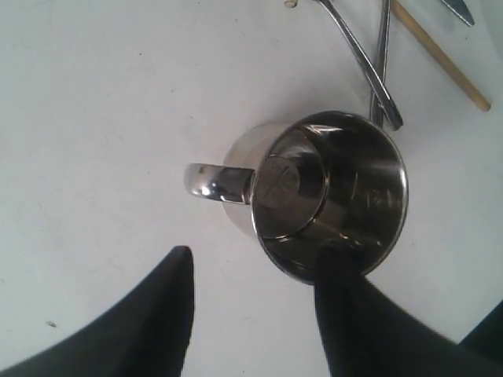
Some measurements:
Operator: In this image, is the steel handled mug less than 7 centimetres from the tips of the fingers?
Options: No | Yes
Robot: No
